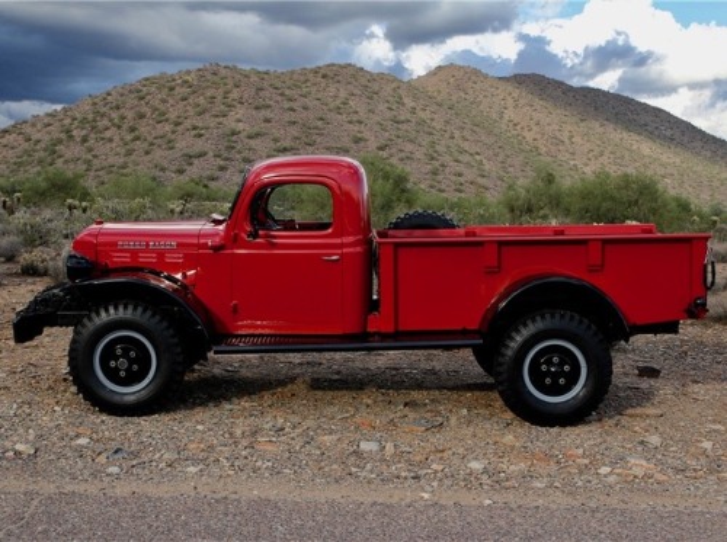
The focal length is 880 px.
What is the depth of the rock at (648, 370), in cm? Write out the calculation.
Edge pixels: (636, 370), (661, 372)
True span ≈ 23.6 cm
Apparent span = √((661 − 636)² + (372 − 370)²) = 25 px
Depth = focal length × true span / apparent span = 880 × 23.6 / 25 = 830.7 cm
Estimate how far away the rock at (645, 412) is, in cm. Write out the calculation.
Edge pixels: (621, 412), (663, 412)
True span ≈ 33.6 cm
Apparent span = 663 − 621 = 42 px
Depth = focal length × true span / apparent span = 880 × 33.6 / 42 = 704.0 cm
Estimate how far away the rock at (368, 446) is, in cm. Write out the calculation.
Edge pixels: (358, 446), (381, 447)
True span ≈ 16.1 cm
Apparent span = √((381 − 358)² + (447 − 446)²) = 23 px
Depth = focal length × true span / apparent span = 880 × 16.1 / 23 = 616.0 cm
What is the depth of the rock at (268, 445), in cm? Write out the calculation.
Edge pixels: (253, 444), (280, 446)
True span ≈ 18.9 cm
Apparent span = √((280 − 253)² + (446 − 444)²) = 27 px
Depth = focal length × true span / apparent span = 880 × 18.9 / 27 = 616.0 cm
